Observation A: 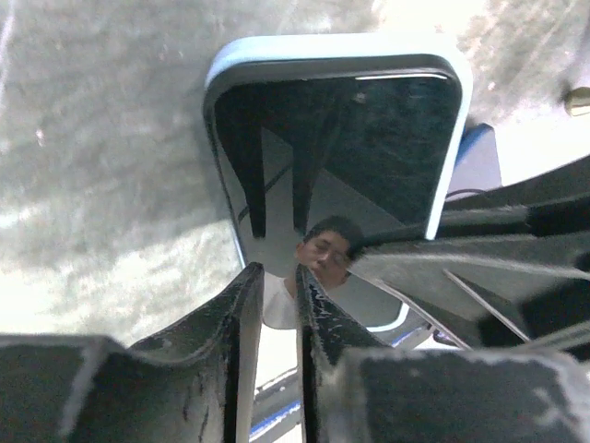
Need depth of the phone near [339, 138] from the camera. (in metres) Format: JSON {"answer_m": 0.121}
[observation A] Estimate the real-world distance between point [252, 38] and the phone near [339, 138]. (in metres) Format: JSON {"answer_m": 0.040}
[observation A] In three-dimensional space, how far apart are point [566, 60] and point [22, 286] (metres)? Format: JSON {"answer_m": 0.366}
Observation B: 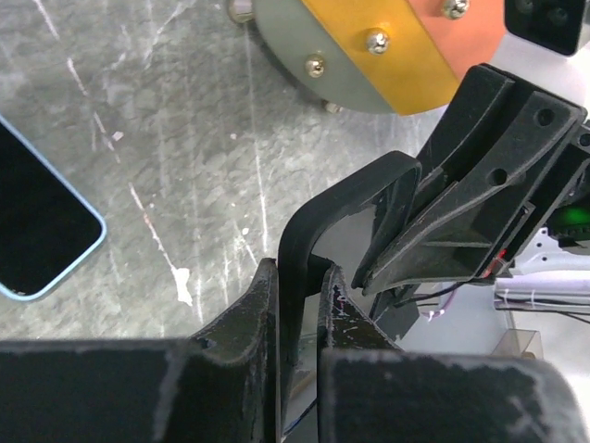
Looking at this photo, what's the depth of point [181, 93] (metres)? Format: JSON {"answer_m": 0.370}
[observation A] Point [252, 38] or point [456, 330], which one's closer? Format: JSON {"answer": "point [252, 38]"}
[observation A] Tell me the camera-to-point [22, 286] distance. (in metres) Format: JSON {"answer_m": 0.123}
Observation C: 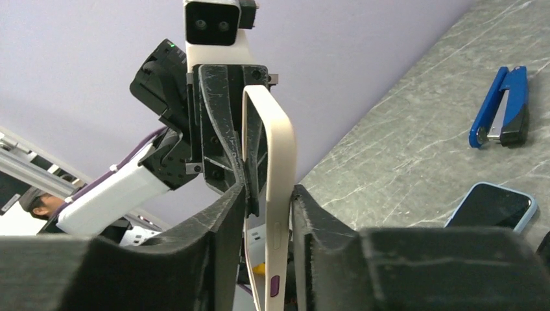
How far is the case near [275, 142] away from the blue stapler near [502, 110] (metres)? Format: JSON {"answer_m": 0.459}
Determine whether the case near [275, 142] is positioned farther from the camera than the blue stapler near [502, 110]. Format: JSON {"answer": false}
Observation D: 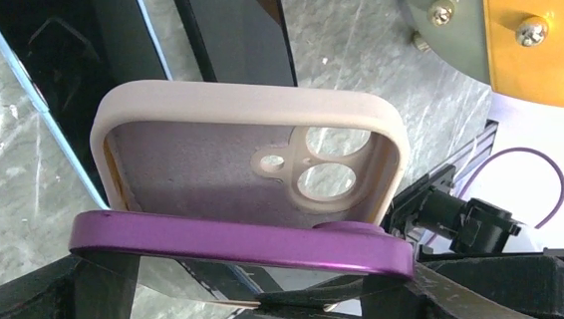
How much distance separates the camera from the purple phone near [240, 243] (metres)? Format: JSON {"answer_m": 0.089}
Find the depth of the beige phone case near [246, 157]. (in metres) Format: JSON {"answer_m": 0.106}
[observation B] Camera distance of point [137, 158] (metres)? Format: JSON {"answer_m": 0.336}
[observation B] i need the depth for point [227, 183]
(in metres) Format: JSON {"answer_m": 0.394}
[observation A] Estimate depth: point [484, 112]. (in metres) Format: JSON {"answer_m": 0.258}
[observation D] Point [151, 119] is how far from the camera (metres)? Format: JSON {"answer_m": 0.094}
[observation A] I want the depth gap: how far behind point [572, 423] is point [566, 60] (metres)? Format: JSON {"answer_m": 0.266}
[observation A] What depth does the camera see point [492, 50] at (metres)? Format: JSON {"answer_m": 0.220}
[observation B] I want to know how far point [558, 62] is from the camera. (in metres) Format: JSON {"answer_m": 0.183}
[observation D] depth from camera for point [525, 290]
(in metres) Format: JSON {"answer_m": 0.165}
